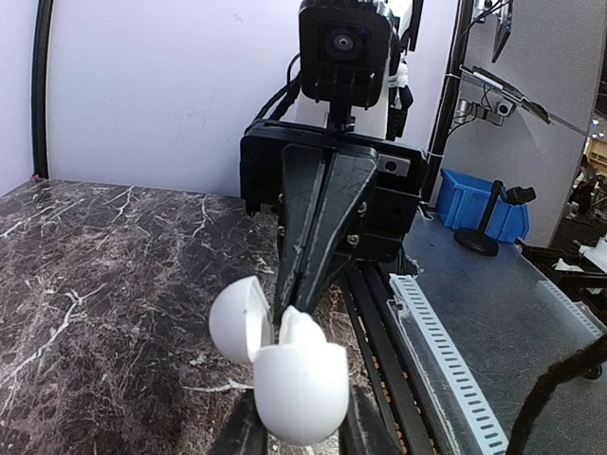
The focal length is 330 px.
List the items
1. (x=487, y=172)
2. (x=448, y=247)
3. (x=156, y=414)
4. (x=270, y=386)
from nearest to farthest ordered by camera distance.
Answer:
(x=270, y=386) → (x=156, y=414) → (x=448, y=247) → (x=487, y=172)

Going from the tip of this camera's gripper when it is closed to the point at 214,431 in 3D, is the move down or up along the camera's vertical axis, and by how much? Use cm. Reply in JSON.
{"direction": "down", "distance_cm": 11.0}

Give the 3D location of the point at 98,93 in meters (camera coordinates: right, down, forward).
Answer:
(-0.473, -0.325, 0.635)

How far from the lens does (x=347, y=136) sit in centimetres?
16.2

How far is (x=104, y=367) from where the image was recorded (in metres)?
0.252

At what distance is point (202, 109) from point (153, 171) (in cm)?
19.4

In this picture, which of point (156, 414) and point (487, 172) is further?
point (487, 172)

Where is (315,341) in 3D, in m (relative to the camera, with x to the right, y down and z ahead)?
(0.005, 0.027, 0.075)

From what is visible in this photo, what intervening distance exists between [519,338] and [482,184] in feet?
1.624

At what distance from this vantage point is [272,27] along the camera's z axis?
61.1 centimetres

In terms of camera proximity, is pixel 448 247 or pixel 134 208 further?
pixel 448 247

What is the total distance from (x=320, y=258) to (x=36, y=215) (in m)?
0.601

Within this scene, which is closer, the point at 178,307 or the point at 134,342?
the point at 134,342

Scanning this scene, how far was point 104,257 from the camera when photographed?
408 millimetres

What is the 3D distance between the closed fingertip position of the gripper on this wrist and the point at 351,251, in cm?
9.3

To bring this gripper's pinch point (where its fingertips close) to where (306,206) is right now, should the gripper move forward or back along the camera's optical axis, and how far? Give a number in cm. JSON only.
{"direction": "forward", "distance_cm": 4.1}

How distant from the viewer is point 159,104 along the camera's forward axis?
0.665 meters

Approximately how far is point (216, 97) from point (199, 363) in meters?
0.577

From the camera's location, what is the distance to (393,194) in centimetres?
17.3

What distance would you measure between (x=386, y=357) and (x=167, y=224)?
1.332ft

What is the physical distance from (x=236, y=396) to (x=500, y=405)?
0.904 ft

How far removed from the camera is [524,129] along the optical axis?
907 millimetres

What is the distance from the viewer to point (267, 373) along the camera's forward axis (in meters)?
0.069

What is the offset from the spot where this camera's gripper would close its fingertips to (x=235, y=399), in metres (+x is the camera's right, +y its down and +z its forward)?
(-0.055, 0.096, 0.164)

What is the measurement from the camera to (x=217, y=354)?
0.301 m

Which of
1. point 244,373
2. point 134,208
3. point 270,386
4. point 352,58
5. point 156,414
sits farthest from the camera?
point 134,208

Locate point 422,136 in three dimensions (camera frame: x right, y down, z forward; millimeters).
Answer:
(312, -226, 738)
